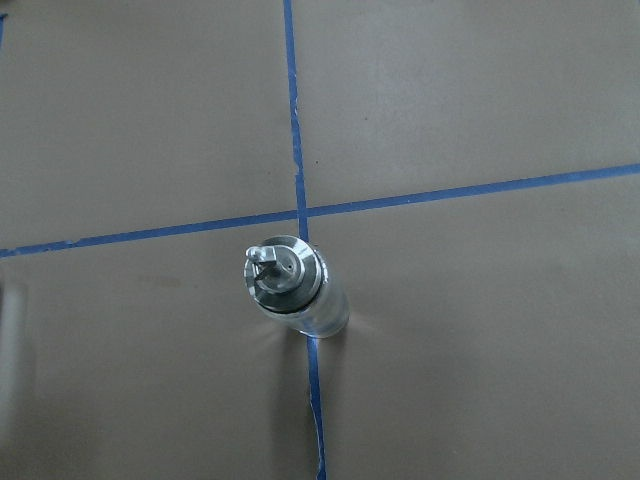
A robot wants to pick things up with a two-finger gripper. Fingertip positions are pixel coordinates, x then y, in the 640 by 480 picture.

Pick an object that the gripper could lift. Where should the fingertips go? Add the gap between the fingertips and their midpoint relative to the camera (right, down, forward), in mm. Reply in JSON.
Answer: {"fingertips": [[247, 303], [289, 231]], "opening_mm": 53, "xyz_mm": [-33, 18, 294]}

